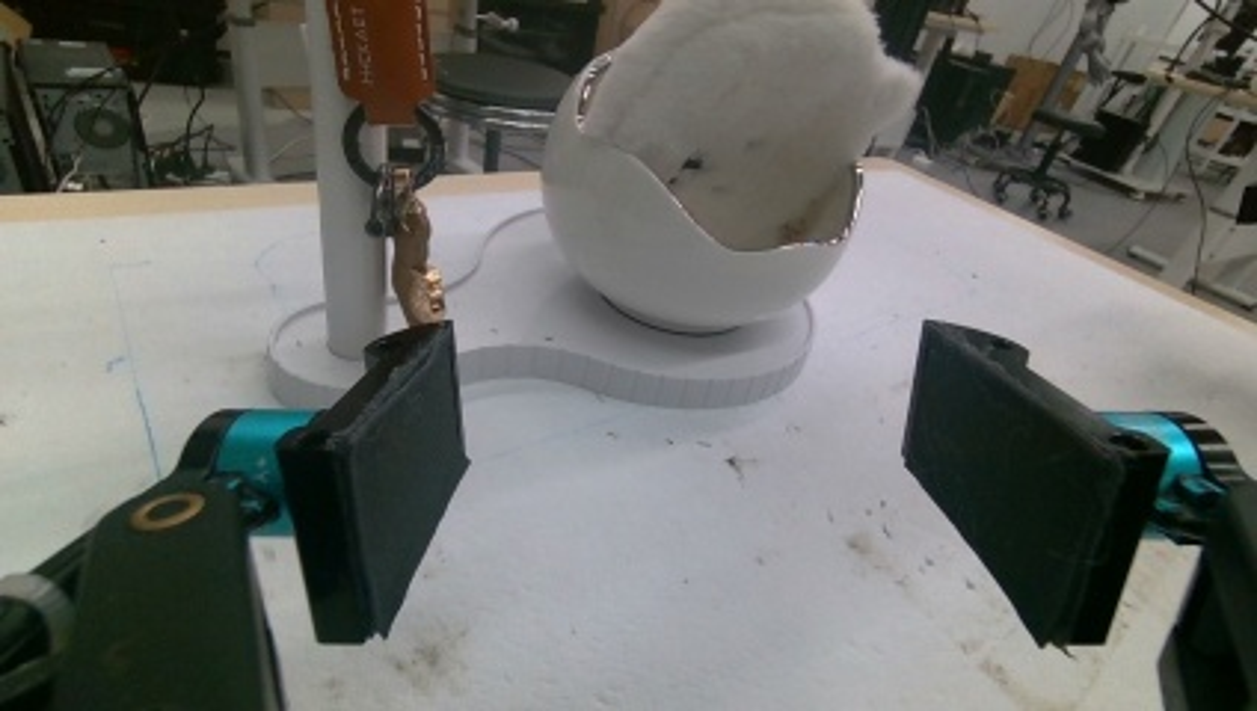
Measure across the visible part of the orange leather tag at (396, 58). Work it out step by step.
True size ≈ 2.5 cm
Opposite edges: (337, 66), (431, 54)
Size in the image = sqrt((431 - 337)^2 + (66 - 54)^2) = 95 px
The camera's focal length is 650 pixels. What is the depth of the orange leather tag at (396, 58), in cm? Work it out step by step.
Distance = focal length * true size / size in the image = 650 * 2.5 / 95 = 17.1 cm
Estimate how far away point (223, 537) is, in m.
0.06
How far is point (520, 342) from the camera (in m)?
0.26
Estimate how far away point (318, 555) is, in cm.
7.0
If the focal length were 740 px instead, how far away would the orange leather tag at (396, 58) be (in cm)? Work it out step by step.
Distance = focal length * true size / size in the image = 740 * 2.5 / 95 = 19.5 cm
